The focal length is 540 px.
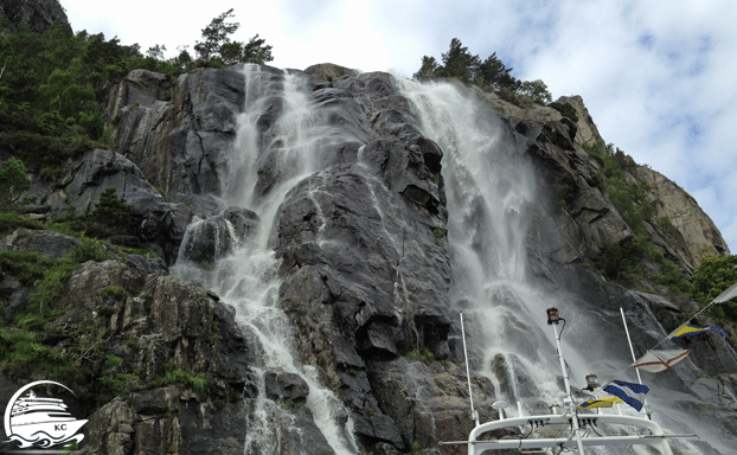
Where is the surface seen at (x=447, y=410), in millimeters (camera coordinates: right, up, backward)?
(2826, -6565, -19375)

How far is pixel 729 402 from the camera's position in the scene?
29.0 m

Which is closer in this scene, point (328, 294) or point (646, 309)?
point (328, 294)

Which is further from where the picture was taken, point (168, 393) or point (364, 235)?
point (364, 235)

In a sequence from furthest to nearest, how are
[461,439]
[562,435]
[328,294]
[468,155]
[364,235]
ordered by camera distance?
[468,155] → [364,235] → [328,294] → [461,439] → [562,435]

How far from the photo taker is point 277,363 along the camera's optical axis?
19.5 metres

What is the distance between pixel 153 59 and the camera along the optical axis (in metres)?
50.6

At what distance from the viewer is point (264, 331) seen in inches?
814

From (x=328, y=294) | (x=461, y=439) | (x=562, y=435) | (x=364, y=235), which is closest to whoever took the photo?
(x=562, y=435)

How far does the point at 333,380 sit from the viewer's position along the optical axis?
19.4 meters

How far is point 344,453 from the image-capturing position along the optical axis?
16.9 m

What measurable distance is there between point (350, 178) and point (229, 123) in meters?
15.4

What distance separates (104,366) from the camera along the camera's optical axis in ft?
51.0

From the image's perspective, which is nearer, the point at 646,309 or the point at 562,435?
the point at 562,435

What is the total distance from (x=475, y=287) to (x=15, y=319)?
80.5 ft

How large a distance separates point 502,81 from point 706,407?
155ft

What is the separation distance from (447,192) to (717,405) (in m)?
20.8

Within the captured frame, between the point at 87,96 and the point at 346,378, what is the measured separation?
29988 millimetres

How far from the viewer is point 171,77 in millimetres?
48656

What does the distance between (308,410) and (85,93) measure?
30.7m

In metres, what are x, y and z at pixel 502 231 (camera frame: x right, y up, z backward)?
(9.76, -0.30, -39.22)

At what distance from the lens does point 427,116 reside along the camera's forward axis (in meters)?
45.7

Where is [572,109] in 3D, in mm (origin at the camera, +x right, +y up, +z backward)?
(22865, 13189, -60438)
